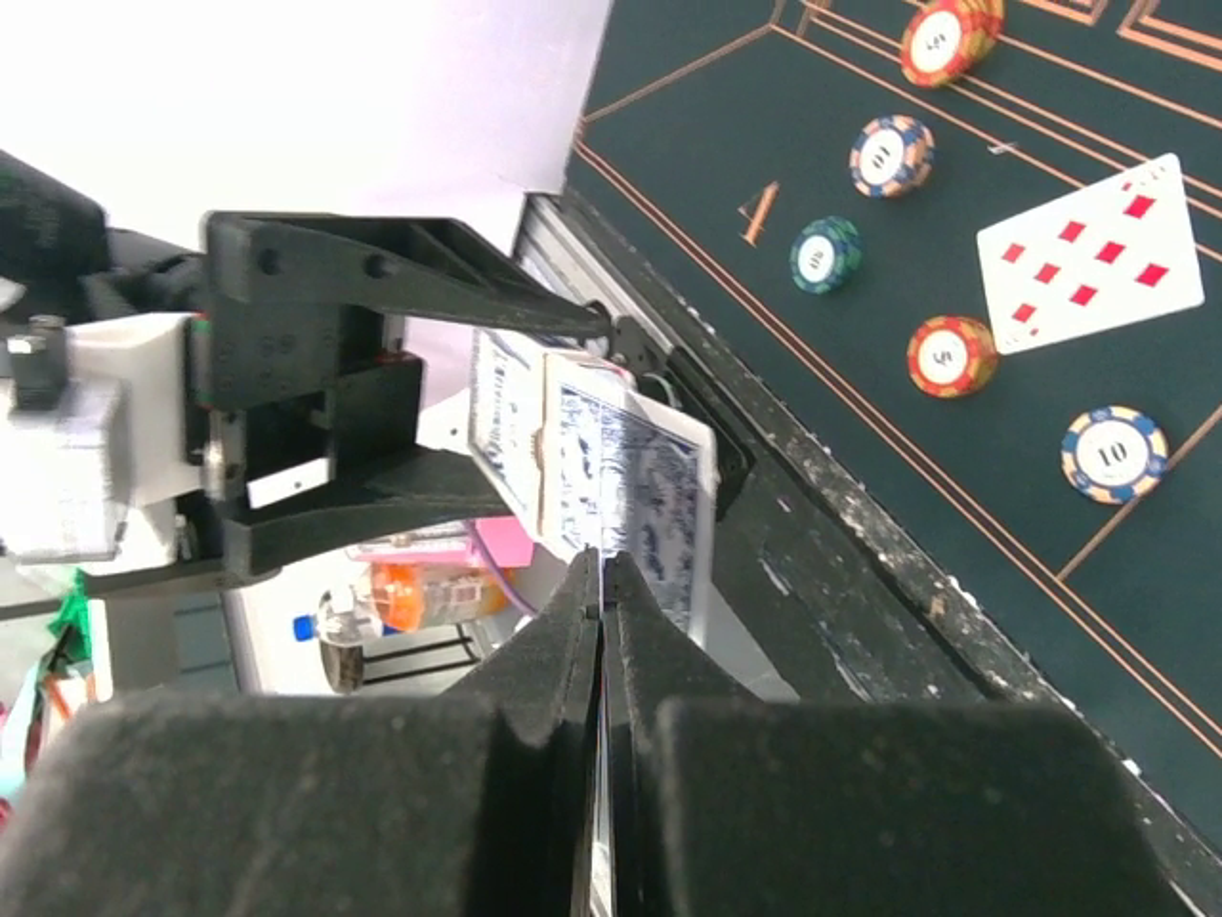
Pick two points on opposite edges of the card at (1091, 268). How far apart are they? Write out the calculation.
True size ≈ 6.4 cm
Endpoints: (1072, 194), (1108, 329)
Size in the image = √((1108 - 1072)² + (329 - 194)²) = 140 px
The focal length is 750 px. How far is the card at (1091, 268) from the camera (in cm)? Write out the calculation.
Depth = focal length × true size / size in the image = 750 × 6.4 / 140 = 34.3 cm
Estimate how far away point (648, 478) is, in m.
0.19
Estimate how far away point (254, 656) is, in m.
2.42
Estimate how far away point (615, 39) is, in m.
0.63
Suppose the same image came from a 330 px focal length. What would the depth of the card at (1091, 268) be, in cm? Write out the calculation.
Depth = focal length × true size / size in the image = 330 × 6.4 / 140 = 15.1 cm
